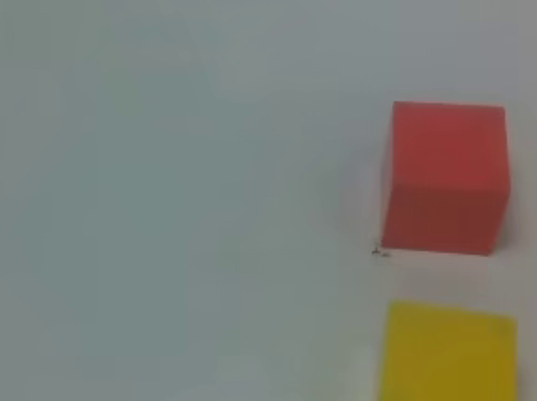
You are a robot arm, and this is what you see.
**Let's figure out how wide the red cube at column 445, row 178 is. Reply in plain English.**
Around 41 millimetres, I'd say.

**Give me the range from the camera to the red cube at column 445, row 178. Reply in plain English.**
It's about 405 millimetres away.

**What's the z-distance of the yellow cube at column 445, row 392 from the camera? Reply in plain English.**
The yellow cube at column 445, row 392 sits about 354 millimetres away.

